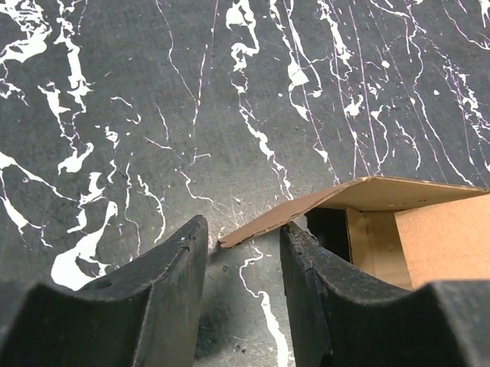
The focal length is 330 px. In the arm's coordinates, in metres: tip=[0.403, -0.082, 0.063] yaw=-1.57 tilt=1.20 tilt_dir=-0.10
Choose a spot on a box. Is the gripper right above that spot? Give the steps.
Box: pixel (436, 231)
Going straight down, the gripper lands at: (226, 239)
Error right in the picture ≈ 0.083 m
Error up in the picture ≈ -0.003 m
Picture right, in the arm's axes = (cos(yaw), sin(yaw)) = (cos(-1.57), sin(-1.57)) = (0.001, -1.000)
Picture up, in the arm's axes = (-sin(yaw), cos(yaw)) = (1.000, 0.001)
Move = error right × picture right + error up × picture up = 0.083 × (0.001, -1.000) + (-0.003) × (1.000, 0.001) = (-0.003, -0.083) m
Target = tip + move = (0.403, -0.082) + (-0.003, -0.083) = (0.400, -0.165) m
Distance to move = √((-0.003)² + (-0.083)²) = 0.083 m
Lined up (within 0.02 m)? 0.083 ≥ 0.02, so no
